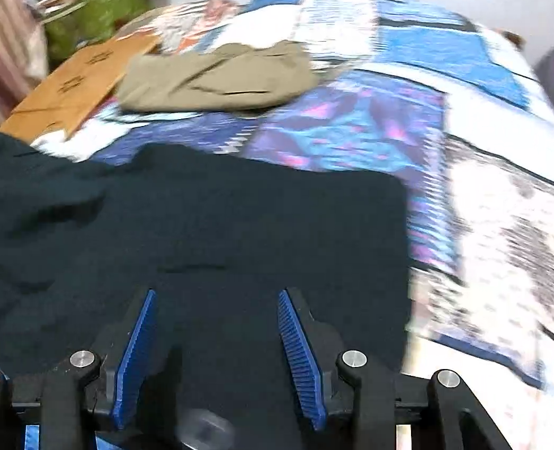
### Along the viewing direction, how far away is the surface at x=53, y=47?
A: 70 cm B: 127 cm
B

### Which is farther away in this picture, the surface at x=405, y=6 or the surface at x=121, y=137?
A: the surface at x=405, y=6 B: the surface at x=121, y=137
A

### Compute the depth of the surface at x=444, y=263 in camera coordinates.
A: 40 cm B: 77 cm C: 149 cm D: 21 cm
D

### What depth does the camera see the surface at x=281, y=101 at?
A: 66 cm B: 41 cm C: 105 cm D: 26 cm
B

